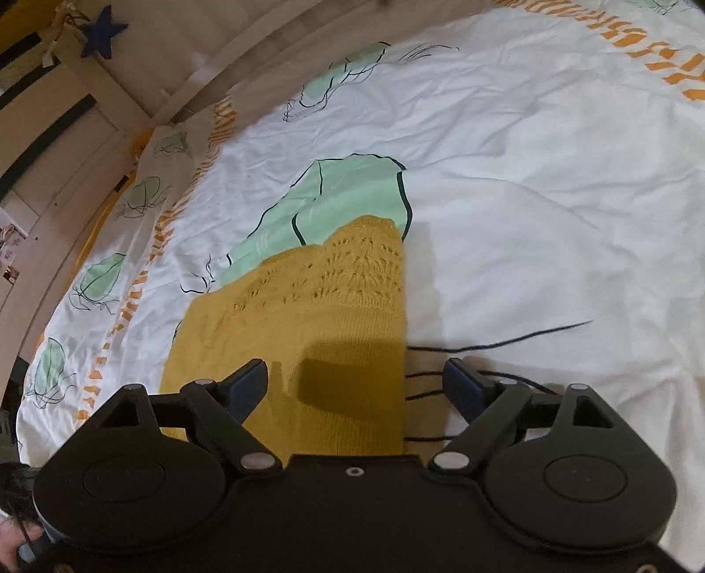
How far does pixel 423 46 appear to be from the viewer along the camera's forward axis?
1.369ft

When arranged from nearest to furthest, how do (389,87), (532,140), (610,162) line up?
(610,162)
(532,140)
(389,87)

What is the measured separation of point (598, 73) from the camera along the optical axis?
0.176 meters

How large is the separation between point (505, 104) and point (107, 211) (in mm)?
1026

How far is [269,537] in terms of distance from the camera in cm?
3.8

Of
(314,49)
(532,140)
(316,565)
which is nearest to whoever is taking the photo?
(316,565)

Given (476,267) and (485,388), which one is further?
(476,267)

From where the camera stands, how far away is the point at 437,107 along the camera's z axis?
275mm

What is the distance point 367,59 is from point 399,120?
0.340 metres

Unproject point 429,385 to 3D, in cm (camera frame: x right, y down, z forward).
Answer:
(3.2, 4.2, 13.9)

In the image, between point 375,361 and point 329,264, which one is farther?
point 329,264

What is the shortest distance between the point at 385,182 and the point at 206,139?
84.5cm

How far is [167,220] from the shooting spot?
593 millimetres

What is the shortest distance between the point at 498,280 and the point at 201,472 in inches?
5.86

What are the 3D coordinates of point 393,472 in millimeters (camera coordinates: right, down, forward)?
(7, 34, 56)

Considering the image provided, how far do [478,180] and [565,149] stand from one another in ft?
0.215

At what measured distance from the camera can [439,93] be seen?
0.289 meters

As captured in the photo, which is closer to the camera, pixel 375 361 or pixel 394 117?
pixel 375 361

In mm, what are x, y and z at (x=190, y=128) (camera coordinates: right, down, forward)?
(-542, -530, 874)

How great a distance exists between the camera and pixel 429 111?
27.9cm

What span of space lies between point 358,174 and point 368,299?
14.7 centimetres

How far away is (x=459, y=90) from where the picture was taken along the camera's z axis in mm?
272

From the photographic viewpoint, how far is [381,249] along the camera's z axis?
179mm
